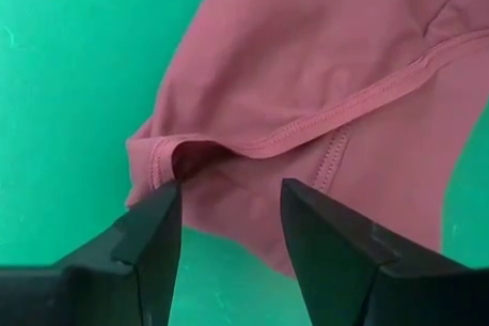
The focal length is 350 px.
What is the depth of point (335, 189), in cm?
12.3
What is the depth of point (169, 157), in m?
0.109
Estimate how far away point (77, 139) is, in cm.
13.2
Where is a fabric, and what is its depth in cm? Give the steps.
Location: (333, 72)
Edges: (195, 17), (467, 136)
Size in pixels = sqrt((467 - 195)**2 + (136 - 17)**2) = 297 px
Real size ~ 10.7 cm
Distance from the camera = focal length * real size / size in pixels = 350 * 10.7 / 297 = 12.6 cm
